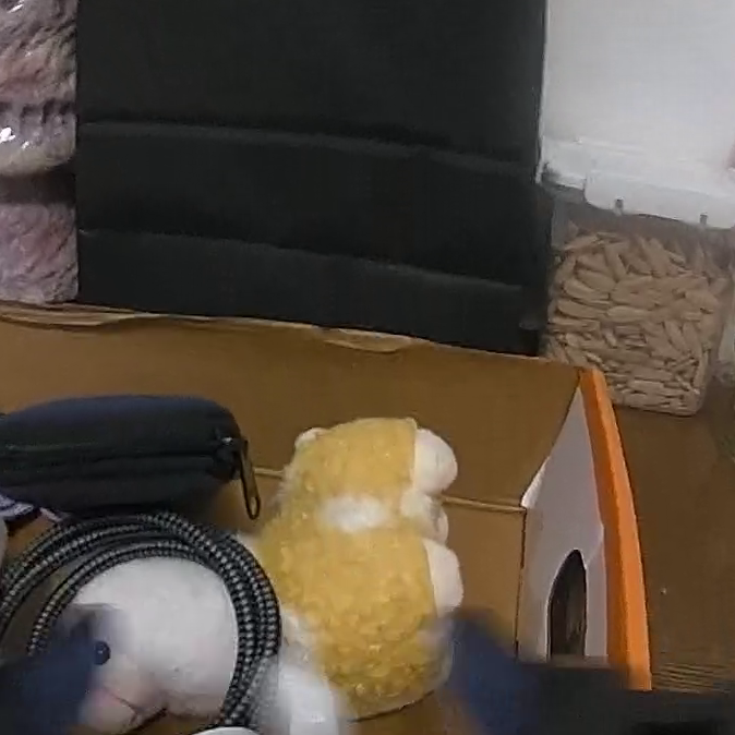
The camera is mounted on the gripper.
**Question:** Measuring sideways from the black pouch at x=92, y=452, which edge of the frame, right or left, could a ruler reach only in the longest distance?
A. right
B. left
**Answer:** A.

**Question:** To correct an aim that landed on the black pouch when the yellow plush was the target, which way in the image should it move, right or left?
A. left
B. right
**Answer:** B.

